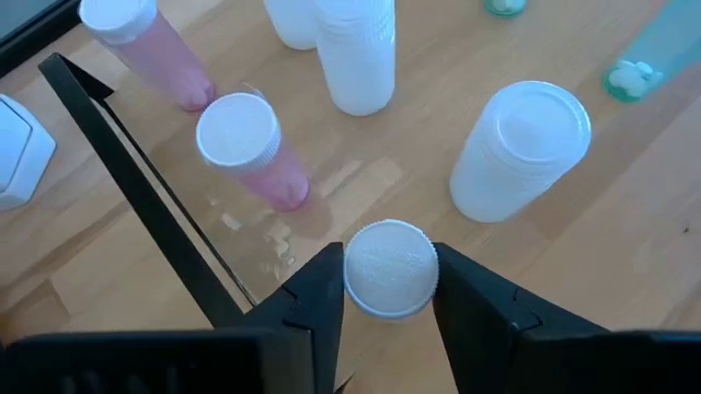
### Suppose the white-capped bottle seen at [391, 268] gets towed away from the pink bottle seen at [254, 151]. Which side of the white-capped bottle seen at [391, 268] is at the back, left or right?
left

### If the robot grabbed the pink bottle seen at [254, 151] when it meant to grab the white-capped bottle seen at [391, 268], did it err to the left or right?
left

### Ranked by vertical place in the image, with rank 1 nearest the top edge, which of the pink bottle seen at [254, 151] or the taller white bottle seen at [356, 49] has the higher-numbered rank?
the pink bottle

